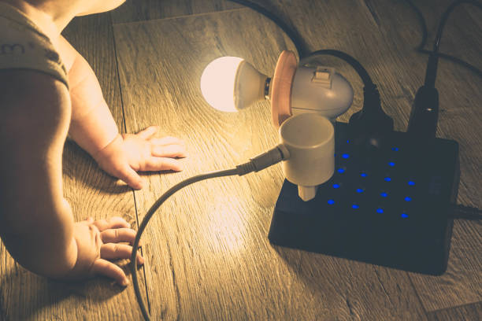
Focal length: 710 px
**Does the glowing light bulb @ column 231, row 84 surpass 3 centimeters in width?
(A) No
(B) Yes**
(B)

**For the black power strip, is its width over 22 centimeters?
(A) No
(B) Yes**
(A)

**The black plug @ column 425, row 105 — how long is it?
(A) 7.5 centimeters
(B) 5.4 centimeters**
(A)

